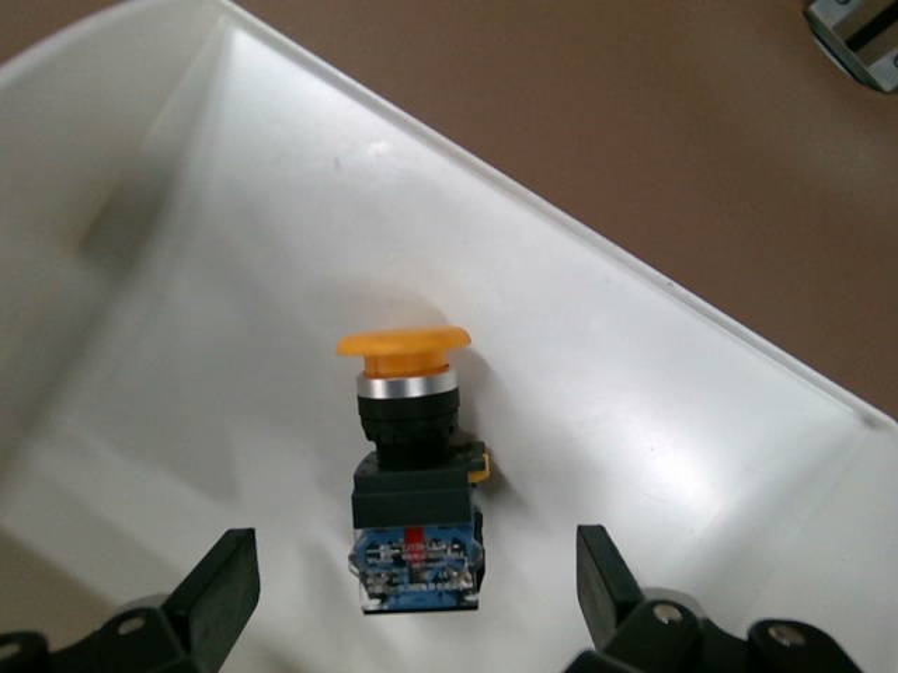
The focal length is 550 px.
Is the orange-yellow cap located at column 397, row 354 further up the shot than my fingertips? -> yes
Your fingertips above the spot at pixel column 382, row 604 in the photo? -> yes
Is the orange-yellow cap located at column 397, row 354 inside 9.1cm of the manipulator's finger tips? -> yes
